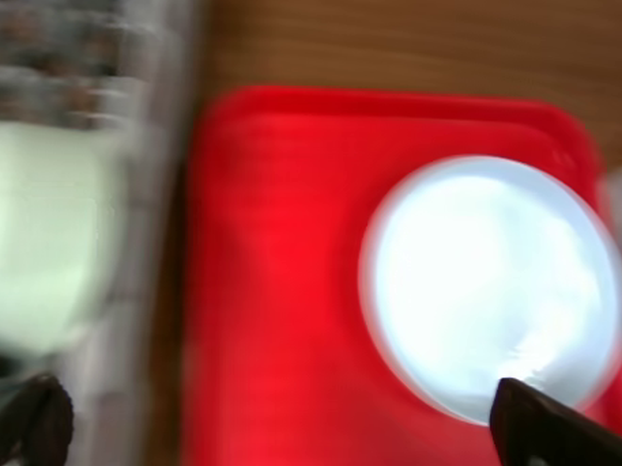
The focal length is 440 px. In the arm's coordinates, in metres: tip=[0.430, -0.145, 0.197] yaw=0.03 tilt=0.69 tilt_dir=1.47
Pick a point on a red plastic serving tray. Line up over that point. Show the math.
Red plastic serving tray: pixel (305, 419)
Where the gripper would land: (246, 364)
Offset right in the image ≈ 0.039 m
Offset up in the image ≈ -0.035 m
Image right, in the arm's axes = (cos(yaw), sin(yaw)) = (cos(0.03), sin(0.03)) = (1.000, 0.030)
Image up, in the arm's axes = (-sin(yaw), cos(yaw)) = (-0.030, 1.000)
Move = offset right × image right + offset up × image up = 0.039 × (1.000, 0.030) + (-0.035) × (-0.030, 1.000) = (0.040, -0.034) m
Target = tip + move = (0.430, -0.145) + (0.040, -0.034) = (0.470, -0.179) m
Length of the move = √(0.040² + (-0.034)²) = 0.052 m
Lined up before the move (within 0.02 m)? 0.052 ≥ 0.02, so no
